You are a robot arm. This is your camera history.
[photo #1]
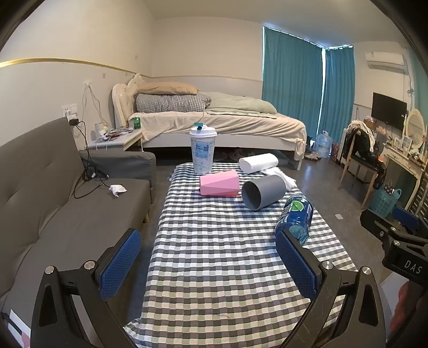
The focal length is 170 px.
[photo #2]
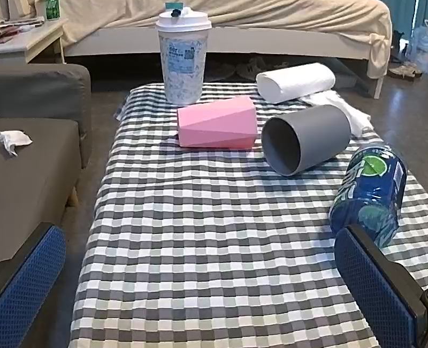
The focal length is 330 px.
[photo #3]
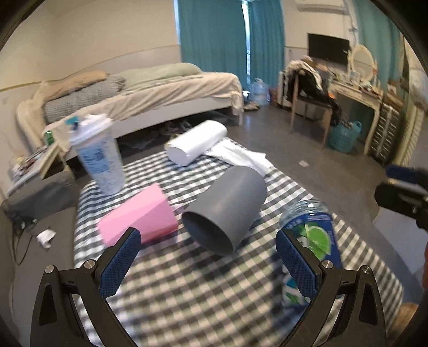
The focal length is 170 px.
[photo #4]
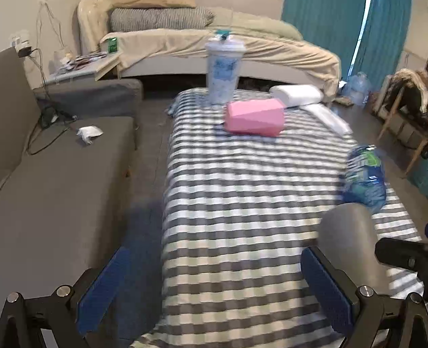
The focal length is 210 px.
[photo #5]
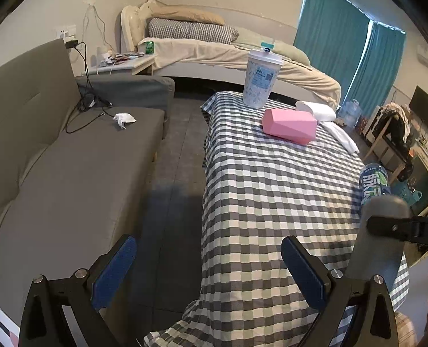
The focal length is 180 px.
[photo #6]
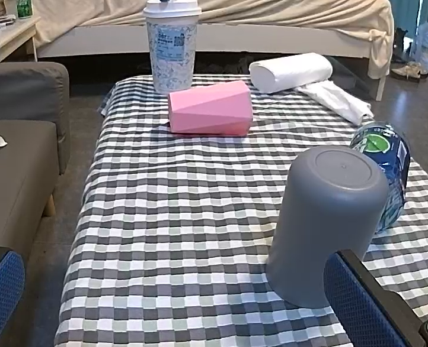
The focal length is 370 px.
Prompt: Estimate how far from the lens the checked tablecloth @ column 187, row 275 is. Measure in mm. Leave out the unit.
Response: 266

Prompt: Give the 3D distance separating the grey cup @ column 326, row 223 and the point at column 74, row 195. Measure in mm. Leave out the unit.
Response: 976

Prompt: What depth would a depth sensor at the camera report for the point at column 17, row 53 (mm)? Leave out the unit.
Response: 1279

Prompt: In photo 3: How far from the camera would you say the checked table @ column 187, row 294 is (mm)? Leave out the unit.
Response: 148

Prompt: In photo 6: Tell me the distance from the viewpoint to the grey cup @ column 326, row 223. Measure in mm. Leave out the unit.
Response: 210

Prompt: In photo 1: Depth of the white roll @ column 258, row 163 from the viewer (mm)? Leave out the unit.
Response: 546

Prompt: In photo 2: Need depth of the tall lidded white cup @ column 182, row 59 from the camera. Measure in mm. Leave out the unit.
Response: 475

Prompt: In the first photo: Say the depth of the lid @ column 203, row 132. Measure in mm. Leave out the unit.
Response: 472

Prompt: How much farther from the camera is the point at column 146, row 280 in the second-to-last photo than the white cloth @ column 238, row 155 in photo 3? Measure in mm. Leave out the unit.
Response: 186

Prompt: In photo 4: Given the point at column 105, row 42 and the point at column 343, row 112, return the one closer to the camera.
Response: point at column 105, row 42

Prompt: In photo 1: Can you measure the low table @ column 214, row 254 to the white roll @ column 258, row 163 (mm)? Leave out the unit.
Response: 374

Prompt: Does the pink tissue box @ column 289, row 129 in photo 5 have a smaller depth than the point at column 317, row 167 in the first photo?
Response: Yes

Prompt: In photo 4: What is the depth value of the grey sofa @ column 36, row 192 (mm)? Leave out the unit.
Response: 460

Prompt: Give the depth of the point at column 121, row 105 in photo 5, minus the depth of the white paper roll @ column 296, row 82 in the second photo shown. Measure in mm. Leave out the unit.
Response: 200

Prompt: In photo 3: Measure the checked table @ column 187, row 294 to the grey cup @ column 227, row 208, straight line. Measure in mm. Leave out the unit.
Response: 105

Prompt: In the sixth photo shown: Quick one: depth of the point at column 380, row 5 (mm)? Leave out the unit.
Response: 1618

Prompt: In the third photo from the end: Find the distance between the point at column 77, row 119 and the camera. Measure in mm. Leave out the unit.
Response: 761

